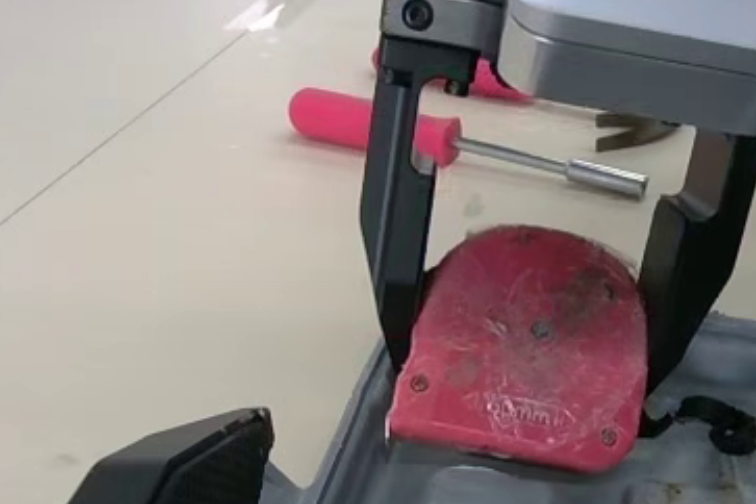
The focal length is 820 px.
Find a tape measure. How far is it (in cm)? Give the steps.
Position in the image: (523, 346)
Endpoints: (415, 323), (647, 365)
Apparent size = sqrt((647 - 415)**2 + (365 - 323)**2) = 236 px
True size ~ 5.5 cm
Depth = focal length * true size / apparent size = 820 * 5.5 / 236 = 19.1 cm
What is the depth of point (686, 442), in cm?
20.6
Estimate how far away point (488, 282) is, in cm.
19.7
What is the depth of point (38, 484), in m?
0.22
